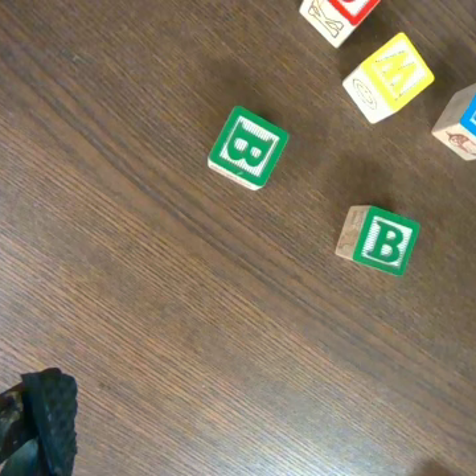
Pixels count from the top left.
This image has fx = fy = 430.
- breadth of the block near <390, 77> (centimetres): 3.9
